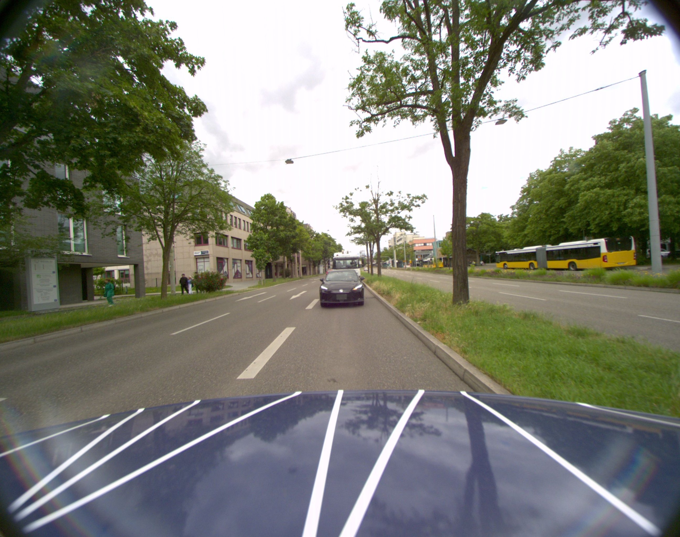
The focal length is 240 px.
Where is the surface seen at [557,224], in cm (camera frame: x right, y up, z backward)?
(2902, 631, -3212)

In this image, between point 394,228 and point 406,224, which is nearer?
point 406,224

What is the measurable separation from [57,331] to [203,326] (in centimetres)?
370

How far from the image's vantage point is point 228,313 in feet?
32.7

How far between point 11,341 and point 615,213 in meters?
37.9

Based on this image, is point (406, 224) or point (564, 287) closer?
point (564, 287)

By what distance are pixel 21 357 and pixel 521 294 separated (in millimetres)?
18888

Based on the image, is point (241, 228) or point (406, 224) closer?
point (406, 224)

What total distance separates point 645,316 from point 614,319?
1208 mm

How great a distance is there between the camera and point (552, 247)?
98.7 ft

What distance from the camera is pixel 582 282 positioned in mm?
14994

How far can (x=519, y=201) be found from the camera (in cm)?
3935

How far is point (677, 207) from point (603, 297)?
20746 millimetres

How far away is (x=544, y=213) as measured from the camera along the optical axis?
103 ft

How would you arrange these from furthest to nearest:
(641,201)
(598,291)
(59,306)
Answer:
(641,201) > (598,291) > (59,306)

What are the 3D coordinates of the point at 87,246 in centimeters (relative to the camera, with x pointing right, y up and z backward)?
(-1811, 179, -1702)

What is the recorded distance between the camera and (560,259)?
26494mm

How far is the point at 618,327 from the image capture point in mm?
6037

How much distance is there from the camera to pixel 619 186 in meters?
23.0

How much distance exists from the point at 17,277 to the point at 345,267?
65.3 ft

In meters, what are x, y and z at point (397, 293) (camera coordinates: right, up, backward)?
(2.91, -1.15, -12.33)

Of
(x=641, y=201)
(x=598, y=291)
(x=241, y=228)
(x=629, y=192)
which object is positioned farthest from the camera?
(x=241, y=228)

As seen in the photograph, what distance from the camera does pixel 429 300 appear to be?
9167mm
